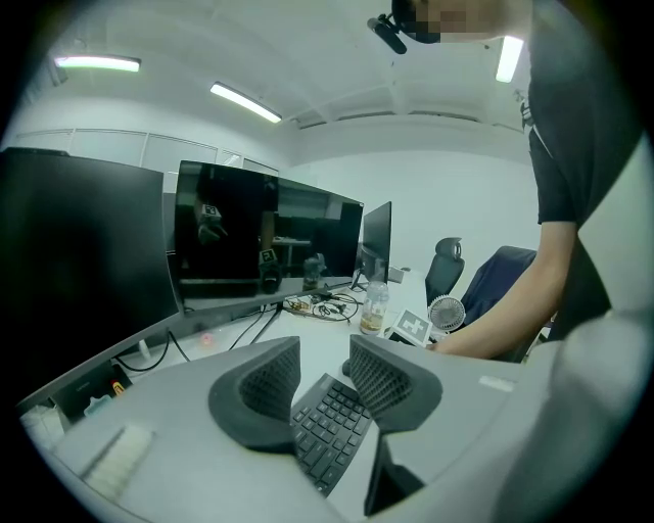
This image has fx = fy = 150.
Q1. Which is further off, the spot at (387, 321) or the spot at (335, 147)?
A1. the spot at (335, 147)

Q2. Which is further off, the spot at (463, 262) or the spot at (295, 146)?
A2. the spot at (295, 146)

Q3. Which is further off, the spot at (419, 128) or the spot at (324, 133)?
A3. the spot at (324, 133)

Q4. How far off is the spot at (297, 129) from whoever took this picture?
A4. roughly 3.21 m

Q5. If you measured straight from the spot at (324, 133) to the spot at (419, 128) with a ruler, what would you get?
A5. roughly 1.98 m

